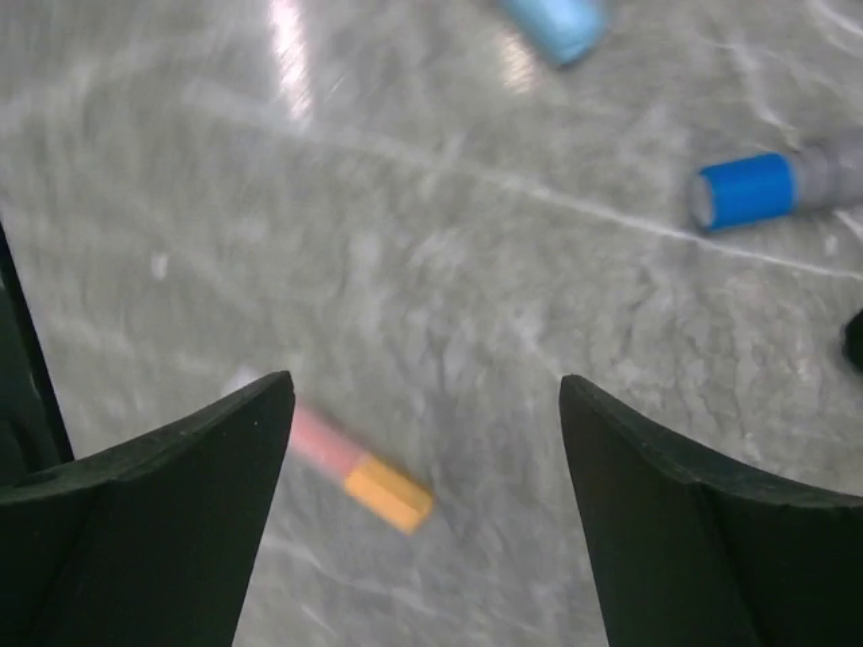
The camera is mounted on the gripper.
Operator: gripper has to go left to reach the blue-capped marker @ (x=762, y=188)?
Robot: nope
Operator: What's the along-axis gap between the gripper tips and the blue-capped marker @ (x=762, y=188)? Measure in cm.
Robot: 9.7
